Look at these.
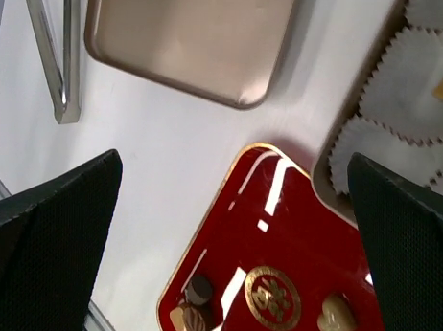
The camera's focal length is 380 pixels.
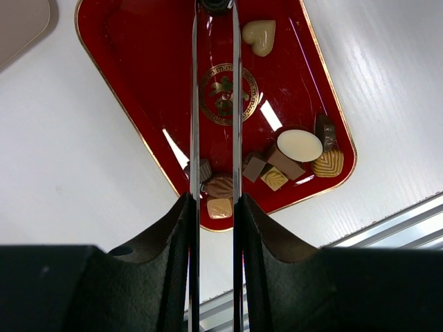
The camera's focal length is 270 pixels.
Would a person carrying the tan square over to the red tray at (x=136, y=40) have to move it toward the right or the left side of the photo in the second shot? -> left
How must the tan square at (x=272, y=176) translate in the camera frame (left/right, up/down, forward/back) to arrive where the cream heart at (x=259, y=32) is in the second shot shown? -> left 1.8 centimetres, up 11.6 centimetres, back 4.0 centimetres
